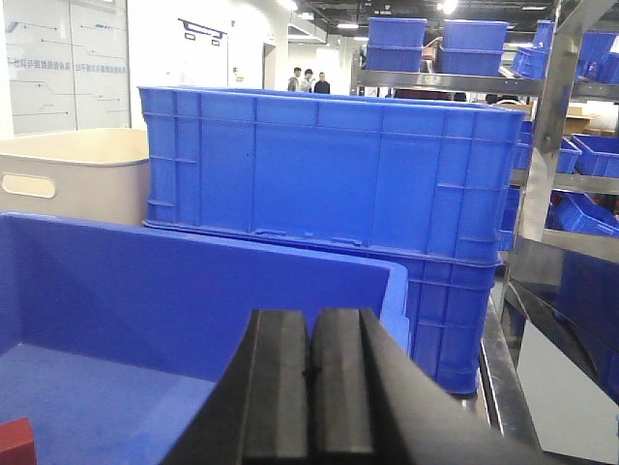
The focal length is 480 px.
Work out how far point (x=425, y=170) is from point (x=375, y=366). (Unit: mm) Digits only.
441
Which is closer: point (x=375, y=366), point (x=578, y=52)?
point (x=375, y=366)
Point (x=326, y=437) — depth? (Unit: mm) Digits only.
74
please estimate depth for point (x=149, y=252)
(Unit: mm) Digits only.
528
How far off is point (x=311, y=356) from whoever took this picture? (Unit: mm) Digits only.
94
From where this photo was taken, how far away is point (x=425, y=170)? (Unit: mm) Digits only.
508
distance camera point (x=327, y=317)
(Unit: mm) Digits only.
106
